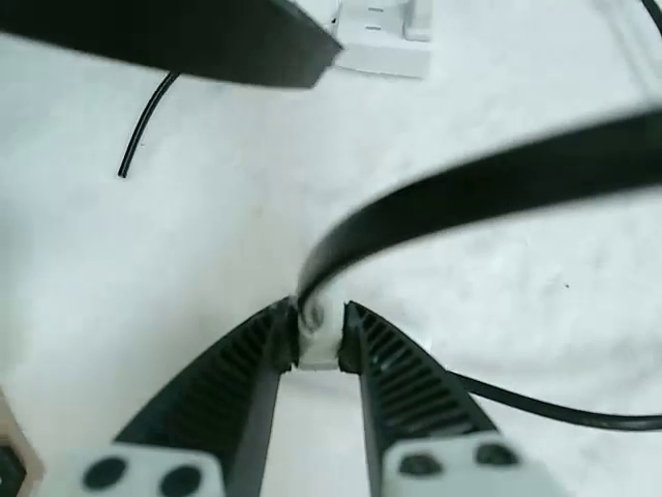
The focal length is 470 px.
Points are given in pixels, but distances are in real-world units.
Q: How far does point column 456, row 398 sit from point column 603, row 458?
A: 11.3cm
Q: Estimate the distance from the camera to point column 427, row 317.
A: 18.3cm
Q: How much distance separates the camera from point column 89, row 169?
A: 20.0cm
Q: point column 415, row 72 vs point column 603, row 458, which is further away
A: Point column 415, row 72
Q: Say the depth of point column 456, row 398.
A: 9.2cm
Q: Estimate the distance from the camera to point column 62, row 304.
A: 18.2cm
